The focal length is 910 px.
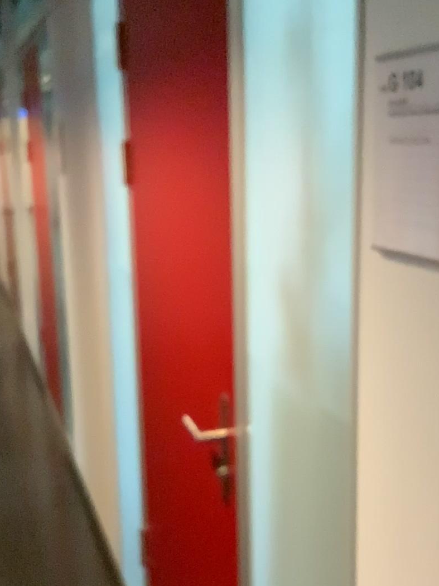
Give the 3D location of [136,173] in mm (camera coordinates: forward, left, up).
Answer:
(2298, 207, 300)

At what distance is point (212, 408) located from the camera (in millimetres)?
1877

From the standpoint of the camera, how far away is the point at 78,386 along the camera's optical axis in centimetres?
345

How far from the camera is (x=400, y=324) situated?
103cm

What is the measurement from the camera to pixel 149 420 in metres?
2.44

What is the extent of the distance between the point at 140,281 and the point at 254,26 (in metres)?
1.05

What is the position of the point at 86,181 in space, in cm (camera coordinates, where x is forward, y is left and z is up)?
(313, 45, 38)

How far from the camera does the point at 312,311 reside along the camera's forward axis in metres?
1.29

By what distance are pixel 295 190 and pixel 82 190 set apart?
1966 millimetres

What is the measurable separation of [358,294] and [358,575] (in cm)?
37

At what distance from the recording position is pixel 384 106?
1.02 metres

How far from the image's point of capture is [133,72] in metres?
2.22

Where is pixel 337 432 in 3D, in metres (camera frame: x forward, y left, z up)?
(1.23, -0.16, -0.19)

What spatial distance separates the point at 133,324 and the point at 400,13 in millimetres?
1814

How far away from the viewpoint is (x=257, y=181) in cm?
147

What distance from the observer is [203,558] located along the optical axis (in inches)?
78.7
